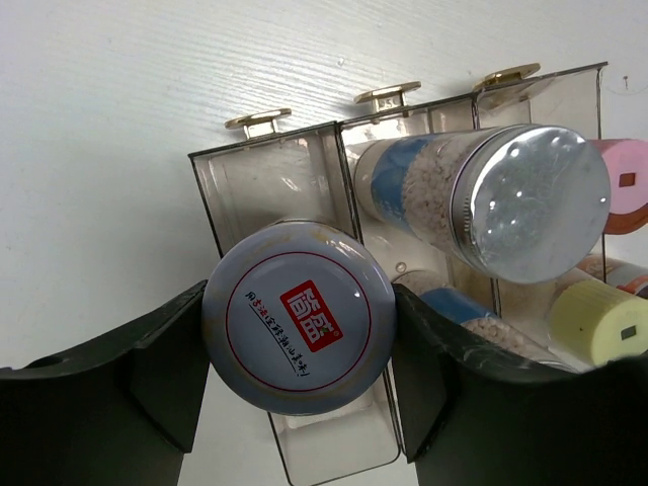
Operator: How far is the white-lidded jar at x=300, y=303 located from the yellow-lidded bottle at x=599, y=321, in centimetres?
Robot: 18.0 centimetres
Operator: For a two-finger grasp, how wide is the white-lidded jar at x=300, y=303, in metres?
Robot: 0.059 metres
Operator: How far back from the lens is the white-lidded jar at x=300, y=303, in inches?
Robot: 4.7 inches
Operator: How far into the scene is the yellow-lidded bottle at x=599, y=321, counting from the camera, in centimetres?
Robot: 20.8 centimetres
